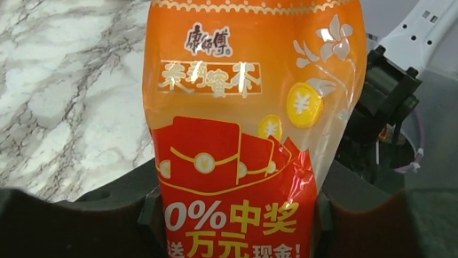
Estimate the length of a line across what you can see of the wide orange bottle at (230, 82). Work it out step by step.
Actual span: about 5.2 cm
Opposite edges: (144, 82), (362, 82)
Apparent span = 362 - 144 = 218 px
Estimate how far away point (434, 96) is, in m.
0.670
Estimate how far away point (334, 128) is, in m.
0.081
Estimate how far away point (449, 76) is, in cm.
73.6
